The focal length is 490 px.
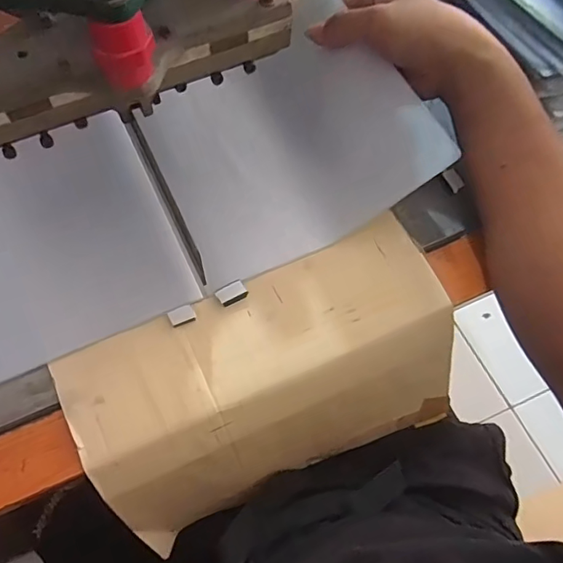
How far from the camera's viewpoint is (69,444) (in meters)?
0.336

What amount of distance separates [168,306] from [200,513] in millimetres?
195

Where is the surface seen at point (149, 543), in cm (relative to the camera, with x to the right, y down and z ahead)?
(-11.3, 22.4, 40.6)

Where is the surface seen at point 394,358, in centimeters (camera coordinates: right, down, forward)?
(9.0, 6.2, 40.6)

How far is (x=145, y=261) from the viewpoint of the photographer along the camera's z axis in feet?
1.400

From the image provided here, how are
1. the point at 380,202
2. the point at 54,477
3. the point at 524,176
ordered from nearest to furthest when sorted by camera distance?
1. the point at 54,477
2. the point at 524,176
3. the point at 380,202

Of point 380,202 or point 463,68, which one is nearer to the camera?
point 463,68

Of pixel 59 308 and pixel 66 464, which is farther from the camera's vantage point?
pixel 59 308

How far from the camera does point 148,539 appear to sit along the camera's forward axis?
0.406 metres

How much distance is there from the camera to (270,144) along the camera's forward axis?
45.2cm

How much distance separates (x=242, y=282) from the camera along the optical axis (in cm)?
39.0

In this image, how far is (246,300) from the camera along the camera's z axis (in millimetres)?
388

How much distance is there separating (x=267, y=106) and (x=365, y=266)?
0.176 meters

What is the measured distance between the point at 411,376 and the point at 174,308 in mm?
209

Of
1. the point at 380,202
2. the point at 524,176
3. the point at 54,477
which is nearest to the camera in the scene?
the point at 54,477

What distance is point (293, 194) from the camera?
0.434 meters

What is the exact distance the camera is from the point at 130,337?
1.222 feet

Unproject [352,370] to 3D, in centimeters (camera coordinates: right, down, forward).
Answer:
(5.5, 7.1, 39.6)

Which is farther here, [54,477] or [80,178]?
[80,178]

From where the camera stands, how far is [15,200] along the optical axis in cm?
42.1

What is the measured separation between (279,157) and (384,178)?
94mm

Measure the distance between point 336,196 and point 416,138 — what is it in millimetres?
76

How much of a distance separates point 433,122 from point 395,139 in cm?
3.1
